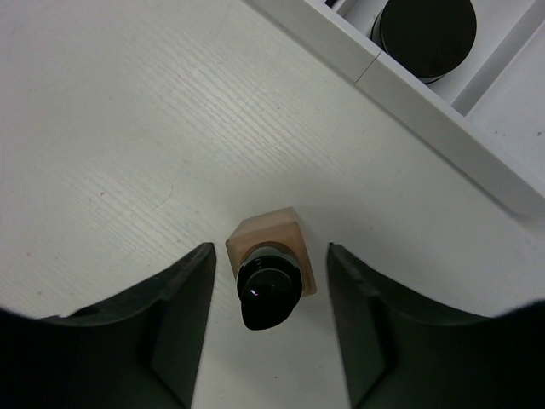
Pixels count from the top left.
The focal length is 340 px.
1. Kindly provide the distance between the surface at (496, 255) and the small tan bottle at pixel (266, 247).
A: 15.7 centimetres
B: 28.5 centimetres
A
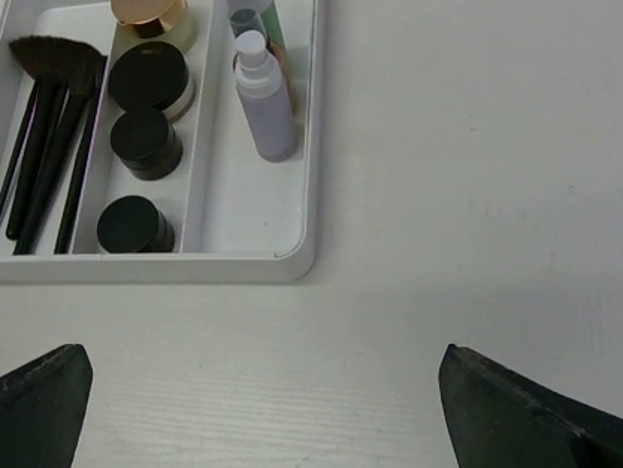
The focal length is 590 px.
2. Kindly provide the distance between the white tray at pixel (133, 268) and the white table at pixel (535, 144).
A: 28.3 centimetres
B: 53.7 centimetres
A
